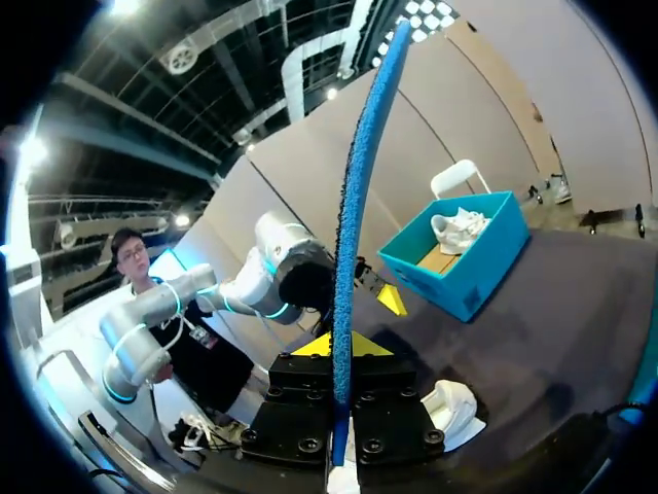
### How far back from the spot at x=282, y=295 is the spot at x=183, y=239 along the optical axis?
1.46 m.

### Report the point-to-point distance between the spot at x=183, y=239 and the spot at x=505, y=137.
3.28 m.

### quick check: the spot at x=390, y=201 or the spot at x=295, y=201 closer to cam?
The spot at x=295, y=201.

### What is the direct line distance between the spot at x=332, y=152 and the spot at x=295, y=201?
0.54 m.

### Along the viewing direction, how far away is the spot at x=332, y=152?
1.71 m.

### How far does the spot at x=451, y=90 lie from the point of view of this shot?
1.35 m.

